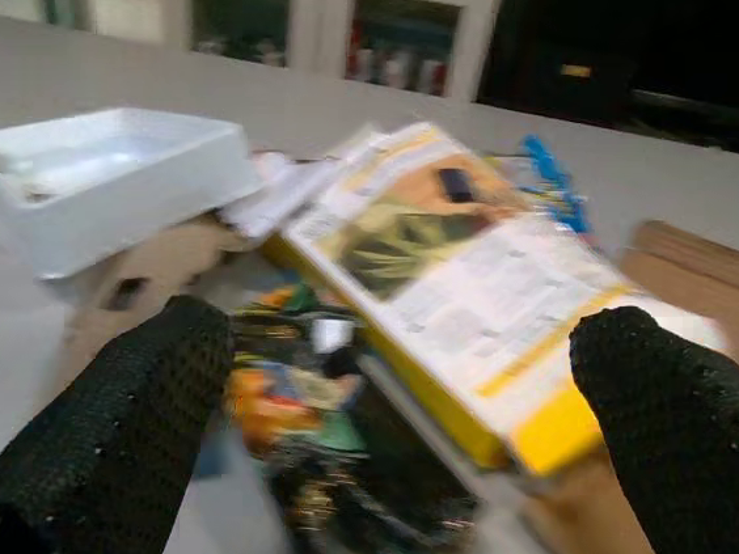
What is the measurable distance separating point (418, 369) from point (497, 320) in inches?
1.43

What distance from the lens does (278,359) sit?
0.188 metres

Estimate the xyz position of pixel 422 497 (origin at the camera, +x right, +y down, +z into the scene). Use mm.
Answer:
(15, 63, 151)

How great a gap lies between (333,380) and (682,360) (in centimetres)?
12.8

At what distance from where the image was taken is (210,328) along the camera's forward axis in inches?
3.51

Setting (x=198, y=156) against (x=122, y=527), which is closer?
(x=122, y=527)

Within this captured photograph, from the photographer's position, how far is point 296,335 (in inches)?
8.09

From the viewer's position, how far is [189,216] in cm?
24.8

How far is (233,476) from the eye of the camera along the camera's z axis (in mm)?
169

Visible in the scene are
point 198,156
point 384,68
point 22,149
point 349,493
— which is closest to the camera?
point 349,493

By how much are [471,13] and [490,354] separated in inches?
40.92

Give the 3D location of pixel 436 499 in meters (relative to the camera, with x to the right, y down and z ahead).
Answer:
(0.019, 0.063, 0.150)

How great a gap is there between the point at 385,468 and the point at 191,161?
0.533 feet

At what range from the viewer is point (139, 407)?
65mm

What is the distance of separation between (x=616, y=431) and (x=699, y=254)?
10.36 inches

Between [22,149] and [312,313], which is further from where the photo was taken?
[22,149]

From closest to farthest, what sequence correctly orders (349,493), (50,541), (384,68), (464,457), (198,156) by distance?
(50,541) < (349,493) < (464,457) < (198,156) < (384,68)

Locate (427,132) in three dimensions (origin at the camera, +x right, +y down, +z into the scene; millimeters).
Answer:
(31, -78, 287)

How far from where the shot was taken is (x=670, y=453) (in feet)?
0.244

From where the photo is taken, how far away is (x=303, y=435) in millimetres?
161

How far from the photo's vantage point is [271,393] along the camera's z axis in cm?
17.0

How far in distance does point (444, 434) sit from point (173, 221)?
15.1 centimetres
